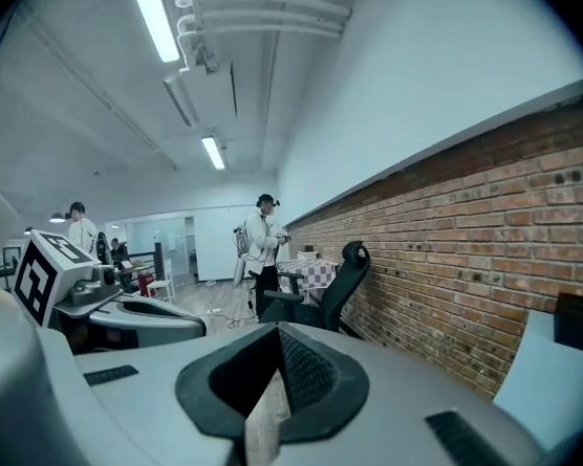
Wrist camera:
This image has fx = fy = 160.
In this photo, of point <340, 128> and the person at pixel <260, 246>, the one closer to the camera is point <340, 128>.
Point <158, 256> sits 3.5 meters from the camera.
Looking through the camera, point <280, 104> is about 2.2 meters away.
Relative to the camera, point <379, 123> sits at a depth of 0.8 meters.
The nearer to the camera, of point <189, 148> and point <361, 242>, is point <361, 242>.
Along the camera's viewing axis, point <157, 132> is 2.3 meters out.
